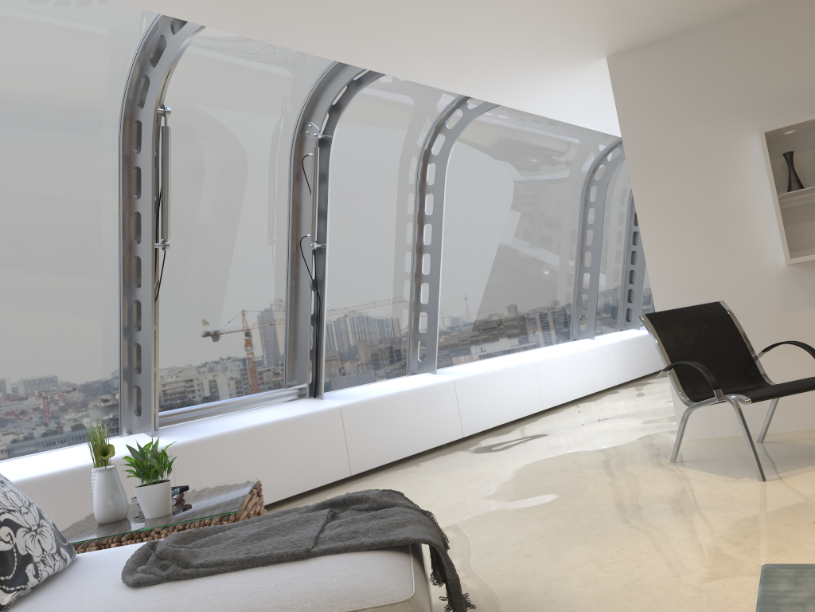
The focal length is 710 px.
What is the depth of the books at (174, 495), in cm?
358.1
